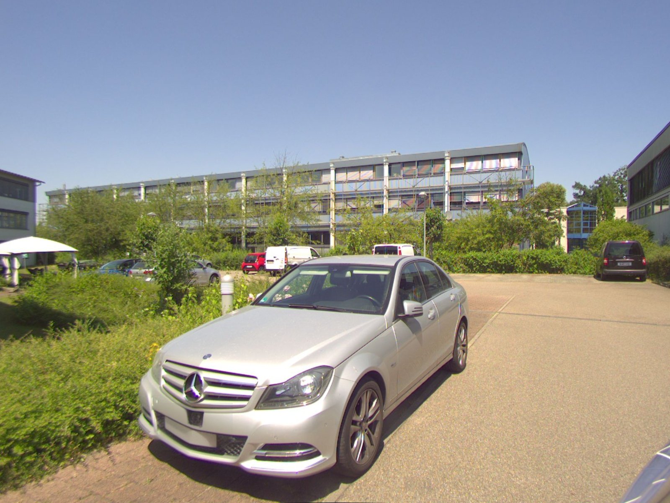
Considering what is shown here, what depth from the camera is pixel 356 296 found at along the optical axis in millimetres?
5842

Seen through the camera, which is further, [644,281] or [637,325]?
[644,281]

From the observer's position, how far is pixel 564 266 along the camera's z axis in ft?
78.7

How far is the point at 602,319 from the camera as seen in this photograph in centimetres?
908

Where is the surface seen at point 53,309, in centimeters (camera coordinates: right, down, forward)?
(-1042, 204, 1546)

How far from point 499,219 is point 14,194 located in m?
50.1

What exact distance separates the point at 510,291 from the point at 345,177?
29.7 metres

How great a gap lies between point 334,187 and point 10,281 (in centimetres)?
2805

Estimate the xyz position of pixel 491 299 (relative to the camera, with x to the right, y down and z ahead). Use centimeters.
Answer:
(481, 142, 1274)

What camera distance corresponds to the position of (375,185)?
4149cm

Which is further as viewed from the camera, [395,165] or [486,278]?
[395,165]

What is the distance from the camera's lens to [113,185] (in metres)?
51.7

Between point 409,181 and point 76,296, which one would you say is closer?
point 76,296

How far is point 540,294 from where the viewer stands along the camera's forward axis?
14.3 m

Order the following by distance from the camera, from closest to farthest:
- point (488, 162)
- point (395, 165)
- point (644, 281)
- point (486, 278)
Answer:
point (644, 281), point (486, 278), point (488, 162), point (395, 165)

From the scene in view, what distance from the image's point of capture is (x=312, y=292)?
16.7 ft

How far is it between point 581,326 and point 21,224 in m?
56.7

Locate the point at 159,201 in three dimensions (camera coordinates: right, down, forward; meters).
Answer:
(-17.76, -4.88, 42.11)

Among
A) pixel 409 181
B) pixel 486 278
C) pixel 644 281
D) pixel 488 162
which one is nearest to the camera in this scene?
pixel 644 281

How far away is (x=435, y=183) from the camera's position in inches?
1486

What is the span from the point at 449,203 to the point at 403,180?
512cm

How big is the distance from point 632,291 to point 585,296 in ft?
8.11

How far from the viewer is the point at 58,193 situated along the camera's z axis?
6147 cm
